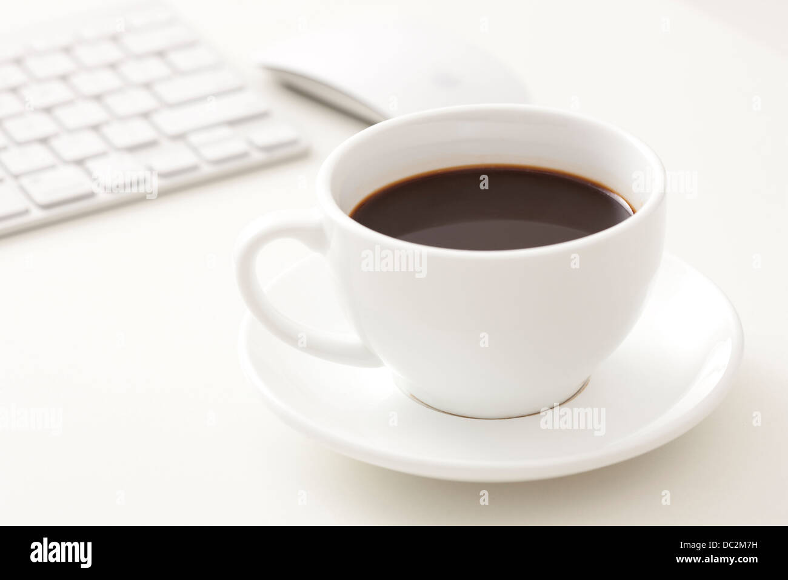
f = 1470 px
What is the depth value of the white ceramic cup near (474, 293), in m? approximately 0.36 m
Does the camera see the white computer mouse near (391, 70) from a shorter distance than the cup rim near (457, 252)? no
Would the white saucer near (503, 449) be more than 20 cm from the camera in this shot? yes
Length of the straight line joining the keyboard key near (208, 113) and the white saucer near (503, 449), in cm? approximately 23 cm
